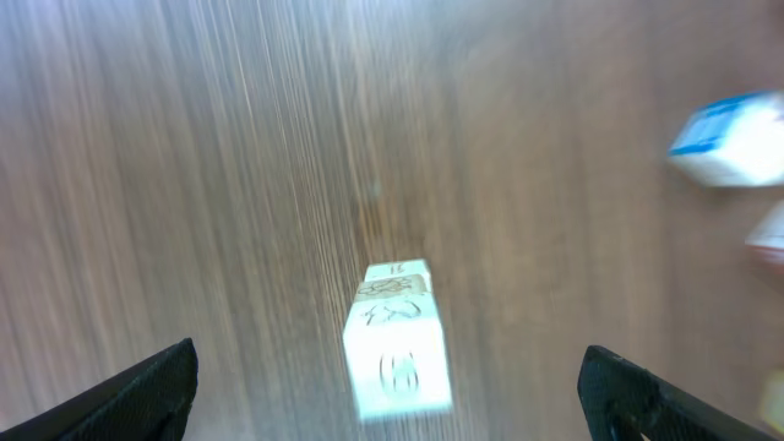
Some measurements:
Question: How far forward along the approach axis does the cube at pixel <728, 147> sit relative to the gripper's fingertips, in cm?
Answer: 10.7 cm

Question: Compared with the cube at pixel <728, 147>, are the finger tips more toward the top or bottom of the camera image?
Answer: bottom

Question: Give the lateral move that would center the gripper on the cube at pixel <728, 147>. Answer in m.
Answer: 0.155 m to the right

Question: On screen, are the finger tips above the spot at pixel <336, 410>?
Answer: yes

